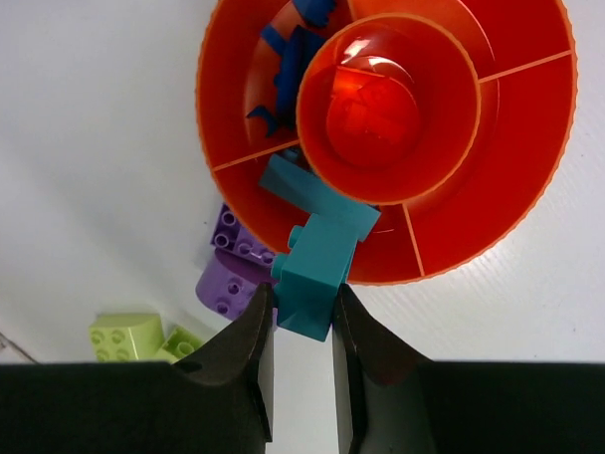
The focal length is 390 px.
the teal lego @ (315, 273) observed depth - 125 millimetres
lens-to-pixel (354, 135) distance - 203 millimetres
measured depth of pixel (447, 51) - 130 millimetres
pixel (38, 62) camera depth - 252 millimetres
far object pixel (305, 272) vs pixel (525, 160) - pixel (525, 160)
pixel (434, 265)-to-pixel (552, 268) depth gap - 86 millimetres
